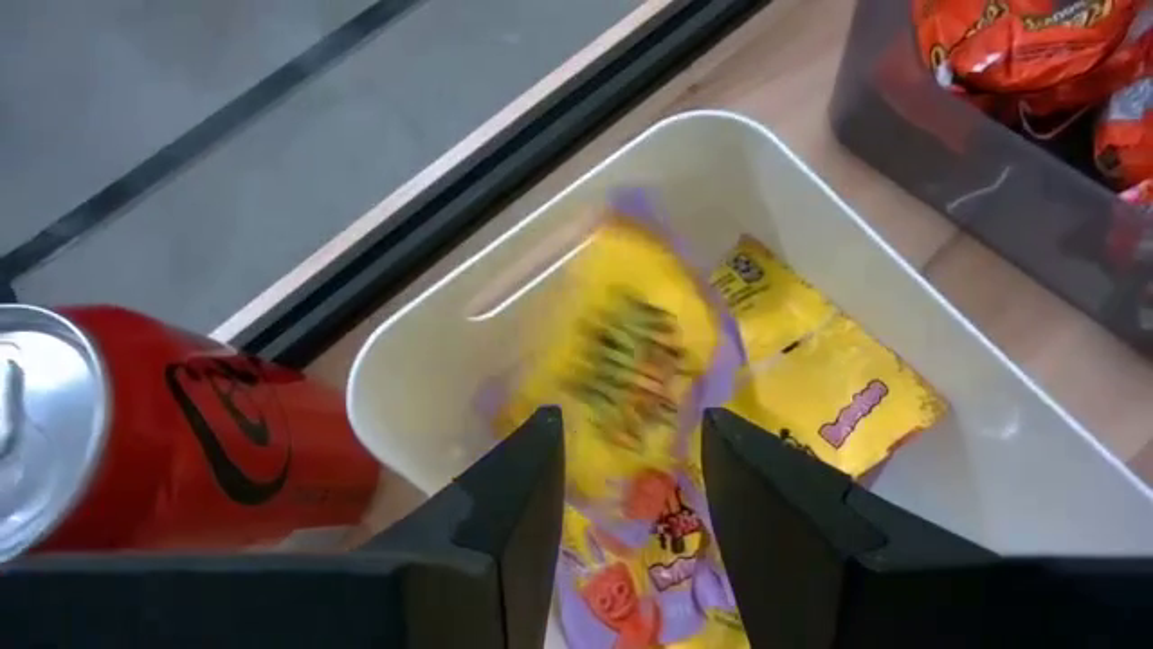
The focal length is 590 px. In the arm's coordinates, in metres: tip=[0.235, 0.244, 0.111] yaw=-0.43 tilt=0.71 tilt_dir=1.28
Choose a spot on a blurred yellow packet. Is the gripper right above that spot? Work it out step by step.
Blurred yellow packet: at (631, 343)
Going straight down, the gripper lands at: (642, 474)
Offset right in the image ≈ -0.001 m
Offset up in the image ≈ 0.037 m
Image right, in the arm's axes = (cos(yaw), sin(yaw)) = (cos(-0.43), sin(-0.43)) = (0.909, -0.417)
Image up, in the arm's axes = (-sin(yaw), cos(yaw)) = (0.417, 0.909)
Move = offset right × image right + offset up × image up = -0.001 × (0.909, -0.417) + 0.037 × (0.417, 0.909) = (0.015, 0.034) m
New position = tip + move = (0.235, 0.244) + (0.015, 0.034) = (0.250, 0.278) m
Length of the move = √(0.015² + 0.034²) = 0.037 m
Lined up (within 0.02 m)? 0.037 ≥ 0.02, so no
